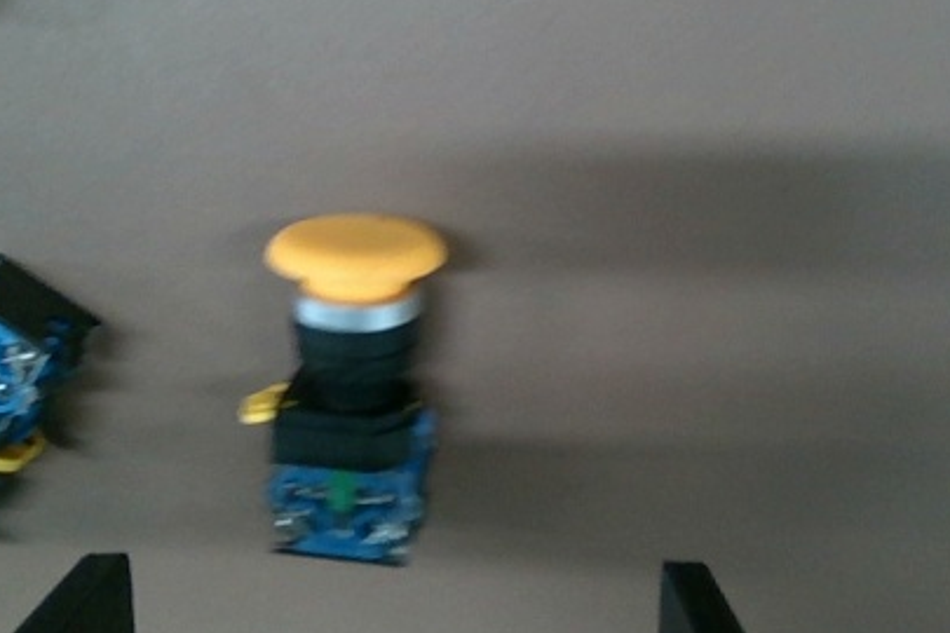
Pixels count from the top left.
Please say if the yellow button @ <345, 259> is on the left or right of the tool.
left
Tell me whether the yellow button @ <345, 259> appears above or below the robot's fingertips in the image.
above
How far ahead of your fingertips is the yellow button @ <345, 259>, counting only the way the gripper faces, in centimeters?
about 4 centimeters
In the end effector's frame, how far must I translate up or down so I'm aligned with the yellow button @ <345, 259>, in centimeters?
up by 5 centimeters
